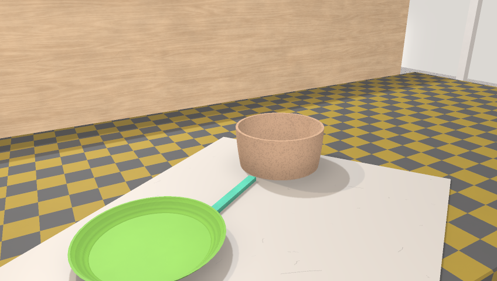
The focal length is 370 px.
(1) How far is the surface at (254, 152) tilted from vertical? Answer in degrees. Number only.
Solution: 4
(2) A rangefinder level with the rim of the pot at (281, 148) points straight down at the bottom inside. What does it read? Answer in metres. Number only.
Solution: 0.061
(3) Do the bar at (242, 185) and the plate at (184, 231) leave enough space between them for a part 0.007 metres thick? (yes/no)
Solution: yes
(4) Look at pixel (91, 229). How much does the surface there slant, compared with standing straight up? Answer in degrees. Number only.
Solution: 46
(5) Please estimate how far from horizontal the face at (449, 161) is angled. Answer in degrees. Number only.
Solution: 0
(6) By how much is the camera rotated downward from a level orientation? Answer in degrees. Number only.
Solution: 21
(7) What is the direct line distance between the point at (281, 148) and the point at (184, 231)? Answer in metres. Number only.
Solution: 0.178
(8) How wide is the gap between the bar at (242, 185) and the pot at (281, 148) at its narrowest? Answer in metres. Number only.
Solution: 0.010
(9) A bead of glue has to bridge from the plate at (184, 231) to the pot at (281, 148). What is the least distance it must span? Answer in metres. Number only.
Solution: 0.119
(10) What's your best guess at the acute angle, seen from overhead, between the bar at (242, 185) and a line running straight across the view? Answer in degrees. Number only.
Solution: 61
